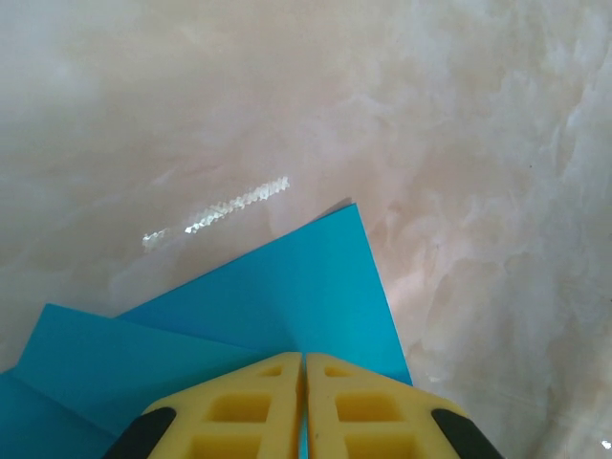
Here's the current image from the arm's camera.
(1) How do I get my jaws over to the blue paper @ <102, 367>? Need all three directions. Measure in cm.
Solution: left: 3.8, then up: 1.7, then back: 1.7
